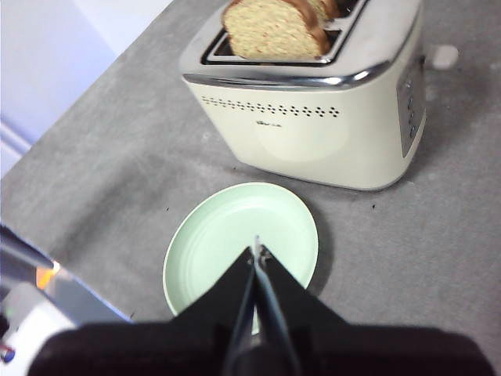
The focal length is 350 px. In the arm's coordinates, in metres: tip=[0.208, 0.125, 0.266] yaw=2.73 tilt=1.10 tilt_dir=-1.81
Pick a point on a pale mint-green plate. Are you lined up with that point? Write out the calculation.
Pale mint-green plate: pixel (225, 223)
Going straight down, the gripper lands: below the picture
Error right in the picture ≈ -0.128 m
Error up in the picture ≈ 0.204 m
Picture right, in the arm's axes = (cos(yaw), sin(yaw)) = (cos(2.73), sin(2.73)) = (-0.916, 0.400)
Picture up, in the arm's axes = (-sin(yaw), cos(yaw)) = (-0.400, -0.916)
Move = error right × picture right + error up × picture up = -0.128 × (-0.916, 0.400) + 0.204 × (-0.400, -0.916) = (0.036, -0.238) m
New position = tip + move = (0.208, 0.125) + (0.036, -0.238) = (0.244, -0.113) m
Length of the move = √(0.036² + (-0.238)²) = 0.241 m
Lined up (within 0.02 m)? 0.241 ≥ 0.02, so no
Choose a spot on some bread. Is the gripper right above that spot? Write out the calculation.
Bread: pixel (267, 29)
Going straight down, the gripper lands: below the picture
Error right in the picture ≈ -0.004 m
Error up in the picture ≈ 0.270 m
Picture right, in the arm's axes = (cos(yaw), sin(yaw)) = (cos(2.73), sin(2.73)) = (-0.916, 0.400)
Picture up, in the arm's axes = (-sin(yaw), cos(yaw)) = (-0.400, -0.916)
Move = error right × picture right + error up × picture up = -0.004 × (-0.916, 0.400) + 0.270 × (-0.400, -0.916) = (-0.104, -0.249) m
New position = tip + move = (0.208, 0.125) + (-0.104, -0.249) = (0.104, -0.124) m
Length of the move = √((-0.104)² + (-0.249)²) = 0.270 m
Lined up (within 0.02 m)? 0.270 ≥ 0.02, so no
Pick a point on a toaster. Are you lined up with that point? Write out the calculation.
Toaster: pixel (337, 117)
Going straight down, the gripper lands: below the picture
Error right in the picture ≈ 0.042 m
Error up in the picture ≈ 0.192 m
Picture right, in the arm's axes = (cos(yaw), sin(yaw)) = (cos(2.73), sin(2.73)) = (-0.916, 0.400)
Picture up, in the arm's axes = (-sin(yaw), cos(yaw)) = (-0.400, -0.916)
Move = error right × picture right + error up × picture up = 0.042 × (-0.916, 0.400) + 0.192 × (-0.400, -0.916) = (-0.115, -0.159) m
New position = tip + move = (0.208, 0.125) + (-0.115, -0.159) = (0.093, -0.034) m
Length of the move = √((-0.115)² + (-0.159)²) = 0.196 m
Lined up (within 0.02 m)? 0.196 ≥ 0.02, so no
